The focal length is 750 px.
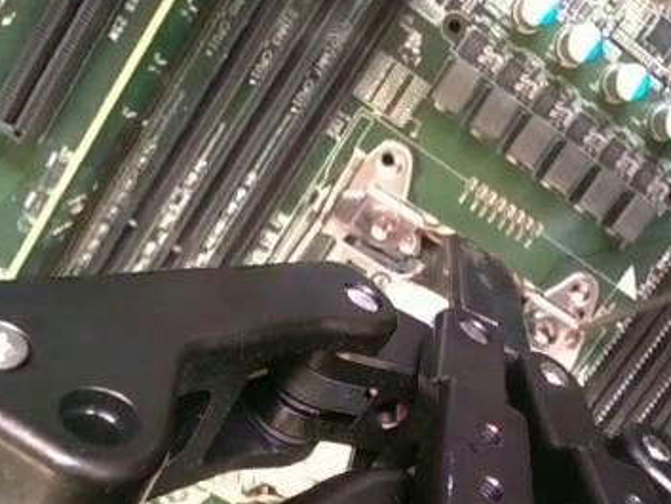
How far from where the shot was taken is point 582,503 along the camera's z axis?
0.088 meters

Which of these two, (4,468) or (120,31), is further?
(120,31)

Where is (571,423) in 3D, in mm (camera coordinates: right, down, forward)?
(35, 25, 107)

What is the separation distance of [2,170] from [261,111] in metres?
0.055

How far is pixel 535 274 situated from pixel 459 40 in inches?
2.21

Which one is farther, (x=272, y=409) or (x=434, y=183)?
(x=434, y=183)

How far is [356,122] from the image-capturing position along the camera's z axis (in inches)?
6.57

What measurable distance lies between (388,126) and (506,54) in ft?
0.100

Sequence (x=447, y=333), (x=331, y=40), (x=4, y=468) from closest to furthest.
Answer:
(x=4, y=468) < (x=447, y=333) < (x=331, y=40)

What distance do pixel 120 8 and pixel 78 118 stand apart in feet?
0.078

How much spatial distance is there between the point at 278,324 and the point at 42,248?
69mm

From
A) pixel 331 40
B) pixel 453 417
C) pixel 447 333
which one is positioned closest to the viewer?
pixel 453 417

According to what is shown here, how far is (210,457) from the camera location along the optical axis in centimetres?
9.9

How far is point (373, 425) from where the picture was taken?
11.1 centimetres

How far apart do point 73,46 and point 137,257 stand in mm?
43

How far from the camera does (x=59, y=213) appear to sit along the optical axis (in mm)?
143

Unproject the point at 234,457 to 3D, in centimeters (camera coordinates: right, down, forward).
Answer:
(-1.3, 2.7, 10.1)

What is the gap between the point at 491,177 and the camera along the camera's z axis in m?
0.171

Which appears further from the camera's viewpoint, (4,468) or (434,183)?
(434,183)

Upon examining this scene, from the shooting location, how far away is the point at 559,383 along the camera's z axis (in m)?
0.120

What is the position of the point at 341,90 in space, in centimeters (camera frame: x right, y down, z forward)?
(0.2, -3.4, 16.5)

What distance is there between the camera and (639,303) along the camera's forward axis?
178 mm

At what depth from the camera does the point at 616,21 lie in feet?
0.539
